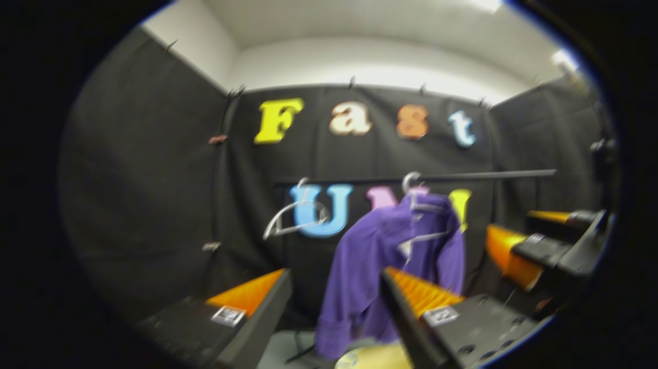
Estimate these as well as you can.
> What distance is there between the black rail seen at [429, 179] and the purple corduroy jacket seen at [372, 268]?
29.4 cm
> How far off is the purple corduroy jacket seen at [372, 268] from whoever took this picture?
41.0 cm
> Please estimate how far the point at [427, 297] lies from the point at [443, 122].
123.6 cm
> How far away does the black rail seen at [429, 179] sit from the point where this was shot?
42.8 cm
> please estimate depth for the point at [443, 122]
98.1 cm
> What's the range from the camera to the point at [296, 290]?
99.1 cm
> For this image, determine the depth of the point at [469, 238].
90.1 cm
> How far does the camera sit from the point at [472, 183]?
92.0 cm
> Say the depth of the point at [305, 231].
100.4 cm
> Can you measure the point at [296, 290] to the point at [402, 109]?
144.8 cm
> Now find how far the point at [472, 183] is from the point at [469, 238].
40.2 cm
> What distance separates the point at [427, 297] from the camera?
8.8 cm
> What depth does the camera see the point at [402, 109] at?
102.2 cm
